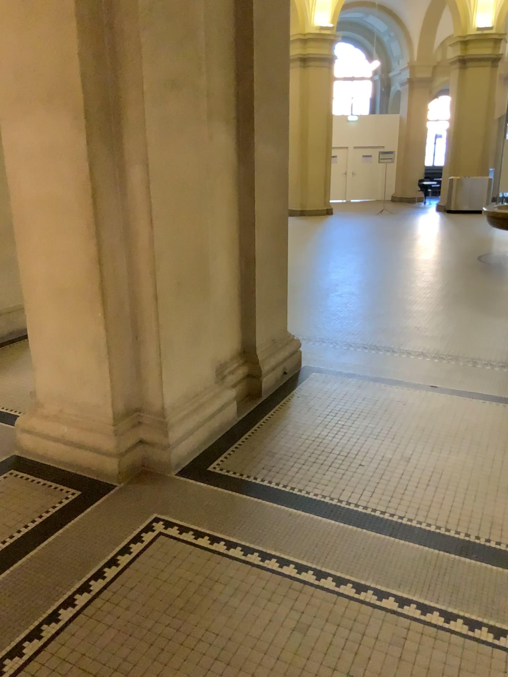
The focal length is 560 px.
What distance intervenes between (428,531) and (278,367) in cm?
174

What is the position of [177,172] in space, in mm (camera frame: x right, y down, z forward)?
(-375, -789, 2775)

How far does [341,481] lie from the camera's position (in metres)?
2.78

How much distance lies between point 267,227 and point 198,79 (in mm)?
1090

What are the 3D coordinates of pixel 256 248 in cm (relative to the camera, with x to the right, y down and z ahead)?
(2, -54, 369)

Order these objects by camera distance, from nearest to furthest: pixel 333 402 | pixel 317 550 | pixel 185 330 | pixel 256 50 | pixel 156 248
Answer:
pixel 317 550
pixel 156 248
pixel 185 330
pixel 256 50
pixel 333 402

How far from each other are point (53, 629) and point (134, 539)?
50 centimetres

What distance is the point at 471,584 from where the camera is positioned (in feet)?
6.86

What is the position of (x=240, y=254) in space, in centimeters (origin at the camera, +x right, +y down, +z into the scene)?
(-8, -51, 367)

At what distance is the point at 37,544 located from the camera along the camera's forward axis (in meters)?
2.33

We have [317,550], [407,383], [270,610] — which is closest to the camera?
[270,610]

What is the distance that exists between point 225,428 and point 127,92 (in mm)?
1882

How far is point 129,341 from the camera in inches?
112

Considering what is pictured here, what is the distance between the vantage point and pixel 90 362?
2828 mm

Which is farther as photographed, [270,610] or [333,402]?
[333,402]

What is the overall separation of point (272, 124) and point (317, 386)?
1775mm

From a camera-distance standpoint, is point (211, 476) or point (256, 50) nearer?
point (211, 476)

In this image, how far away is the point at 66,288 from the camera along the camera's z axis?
276cm

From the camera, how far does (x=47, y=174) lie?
2.61 meters

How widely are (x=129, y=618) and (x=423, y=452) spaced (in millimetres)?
1770

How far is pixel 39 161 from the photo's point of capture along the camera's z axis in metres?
2.61

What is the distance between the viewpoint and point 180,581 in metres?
2.13

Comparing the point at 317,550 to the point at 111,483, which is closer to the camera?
the point at 317,550
